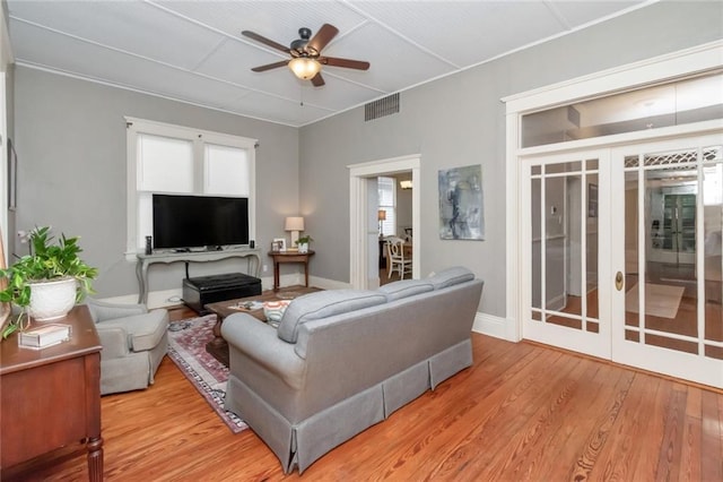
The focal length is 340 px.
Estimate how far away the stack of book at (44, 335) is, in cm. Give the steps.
Opposite edges: (17, 343), (71, 330)
Physical size: about 22.9 cm
Apparent size = sqrt((71 - 17)^2 + (343 - 330)^2) = 56 px
Depth = focal length * physical size / apparent size = 340 * 22.9 / 56 = 139.0 cm
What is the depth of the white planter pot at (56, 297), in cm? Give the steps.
Opposite edges: (29, 299), (76, 299)
Physical size: about 24.1 cm
Apparent size = 76 - 29 = 47 px
Depth = focal length * physical size / apparent size = 340 * 24.1 / 47 = 174.3 cm
